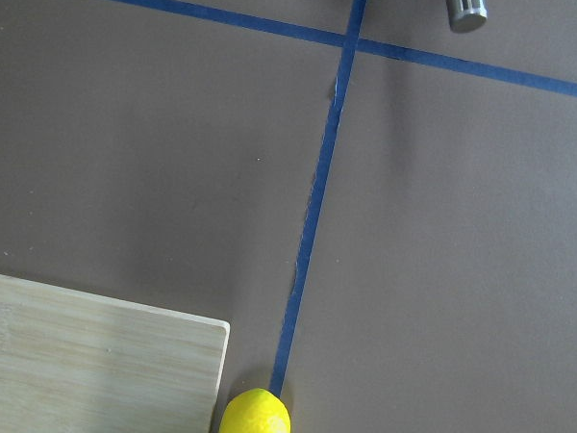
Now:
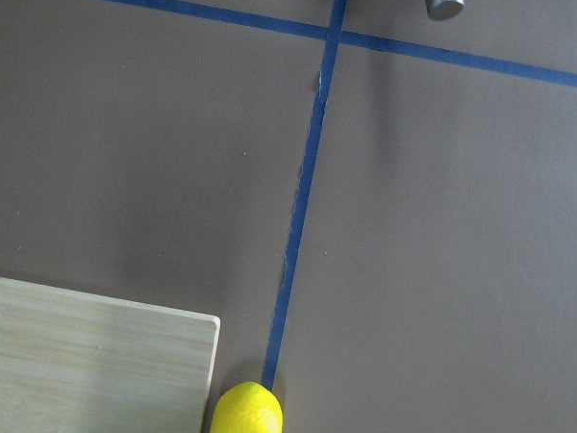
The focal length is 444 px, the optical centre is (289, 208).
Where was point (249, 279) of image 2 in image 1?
[260, 285]
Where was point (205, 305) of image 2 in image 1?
[215, 310]
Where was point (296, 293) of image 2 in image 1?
[306, 301]
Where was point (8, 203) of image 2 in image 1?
[20, 203]
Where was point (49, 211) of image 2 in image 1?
[61, 212]
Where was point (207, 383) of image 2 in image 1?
[215, 388]
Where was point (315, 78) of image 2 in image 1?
[331, 85]
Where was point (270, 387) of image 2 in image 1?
[278, 394]
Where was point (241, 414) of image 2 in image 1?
[250, 421]
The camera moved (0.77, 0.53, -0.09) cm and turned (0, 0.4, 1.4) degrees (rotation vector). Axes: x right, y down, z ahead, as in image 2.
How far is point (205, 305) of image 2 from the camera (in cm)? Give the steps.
Same point in image 1: (215, 310)
Lens distortion: small
Without the rotation = (215, 310) rotated by (0, -0.4, -1.4) degrees = (214, 312)
Parallax in x = 214 - 205 = 9 px, too small to triangulate
Depth by eye ≈ 35.4 cm
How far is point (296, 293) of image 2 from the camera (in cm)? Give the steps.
Same point in image 1: (306, 301)
Lens distortion: small
Without the rotation = (306, 301) rotated by (0, -0.4, -1.4) degrees = (305, 301)
Parallax in x = 305 - 296 = 9 px, too small to triangulate
Depth by eye ≈ 35.4 cm
